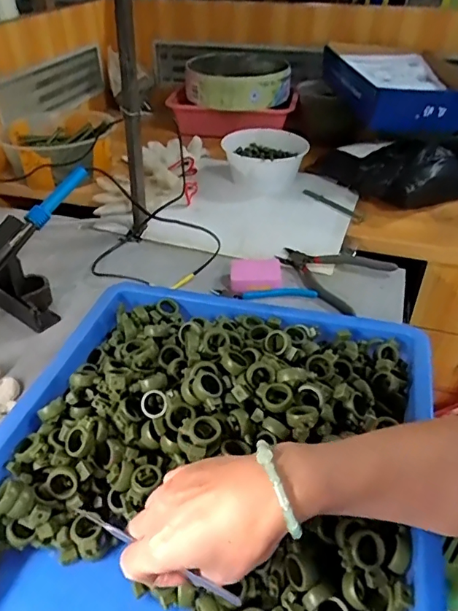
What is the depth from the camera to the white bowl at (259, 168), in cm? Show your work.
Edges: (221, 147), (309, 147)
Physical size across the line of sight: about 18.2 cm
Apparent size = 309 - 221 = 88 px
Focal length: about 480 px
Depth = focal length * physical size / apparent size = 480 * 18.2 / 88 = 99.3 cm
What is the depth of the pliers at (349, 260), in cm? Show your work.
Edges: (279, 258), (397, 268)
Physical size across the line of sight: about 18.3 cm
Apparent size = sqrt((397 - 279)^2 + (268 - 258)^2) = 118 px
Depth = focal length * physical size / apparent size = 480 * 18.3 / 118 = 74.4 cm
